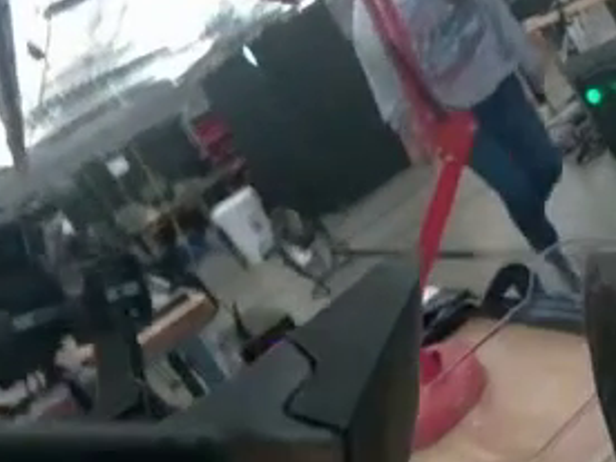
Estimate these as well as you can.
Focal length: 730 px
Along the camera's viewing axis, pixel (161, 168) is 15.5 ft out.
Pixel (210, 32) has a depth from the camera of 15.1 ft.
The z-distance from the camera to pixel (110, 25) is 14.8 ft.
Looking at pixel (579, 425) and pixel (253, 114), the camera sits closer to pixel (579, 425).
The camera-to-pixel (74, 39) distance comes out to 14.8 ft.
